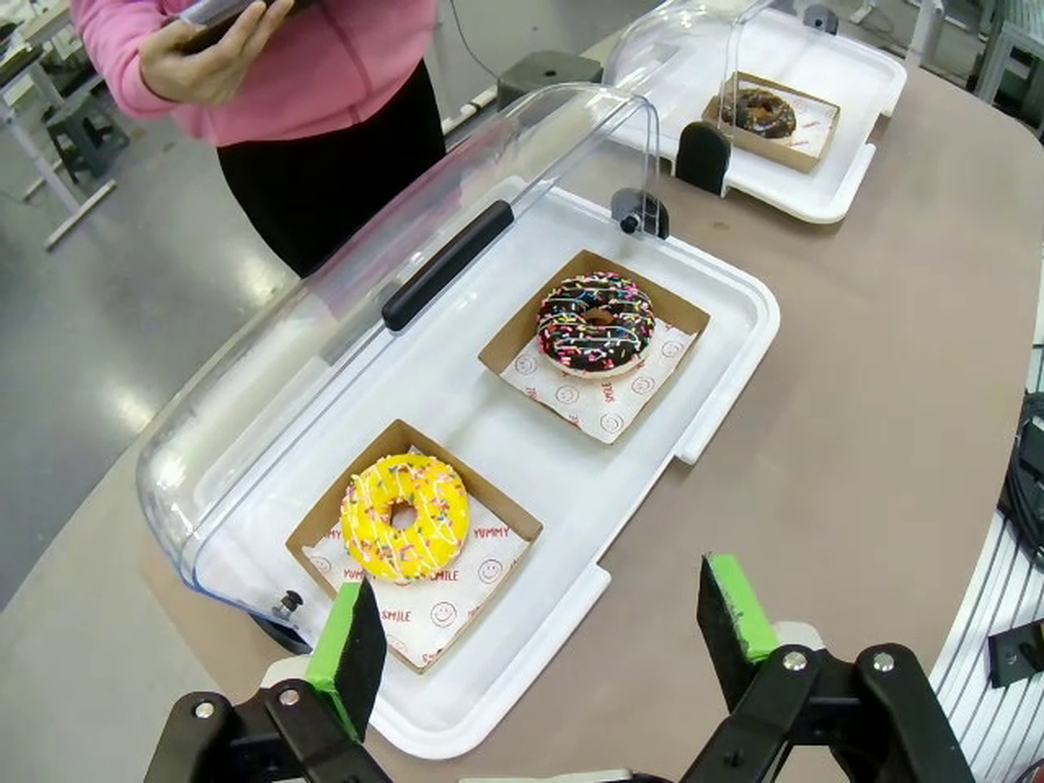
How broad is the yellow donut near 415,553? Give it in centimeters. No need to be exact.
9 cm, roughly.
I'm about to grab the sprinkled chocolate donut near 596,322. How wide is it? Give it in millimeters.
91 mm
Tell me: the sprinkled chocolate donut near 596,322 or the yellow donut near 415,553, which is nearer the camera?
The yellow donut is the nearer one.
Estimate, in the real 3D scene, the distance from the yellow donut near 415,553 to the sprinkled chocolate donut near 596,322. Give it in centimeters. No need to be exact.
Looks like 22 cm.
